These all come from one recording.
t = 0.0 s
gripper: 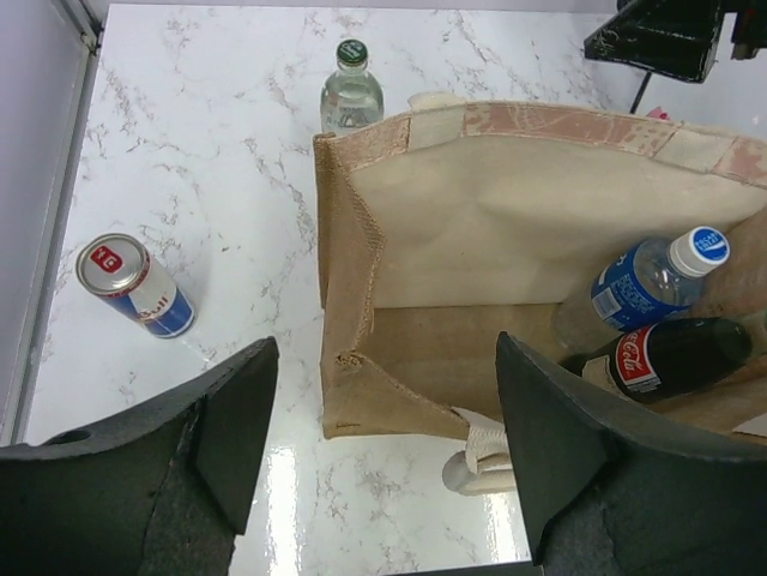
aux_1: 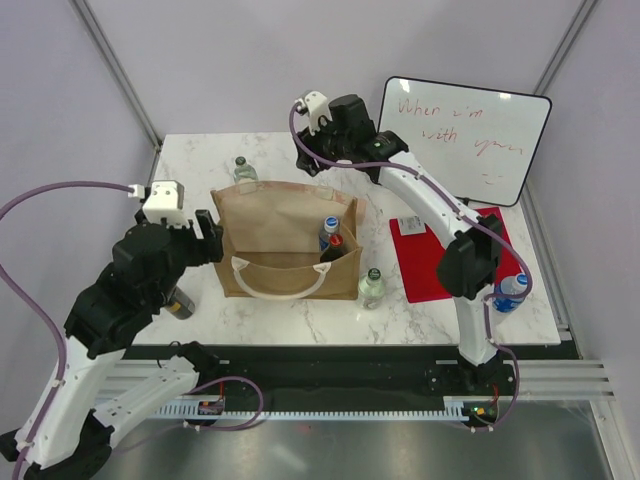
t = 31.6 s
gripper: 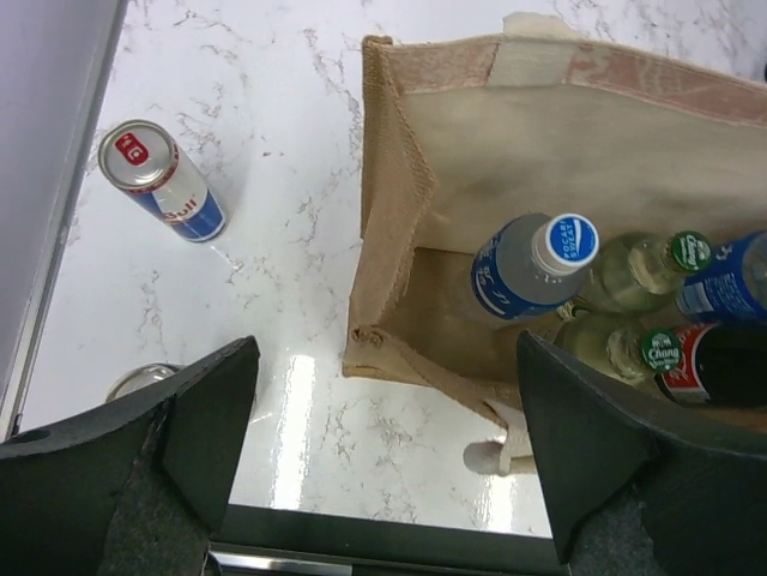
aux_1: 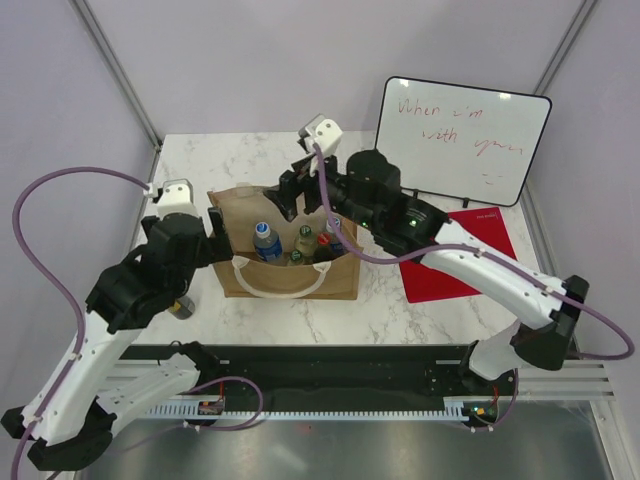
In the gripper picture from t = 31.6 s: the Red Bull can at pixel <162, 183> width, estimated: 4.9 cm
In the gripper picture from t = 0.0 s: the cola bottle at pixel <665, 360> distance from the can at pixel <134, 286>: 40.0 cm
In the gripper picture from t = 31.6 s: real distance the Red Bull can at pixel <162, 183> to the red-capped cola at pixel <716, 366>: 38.4 cm
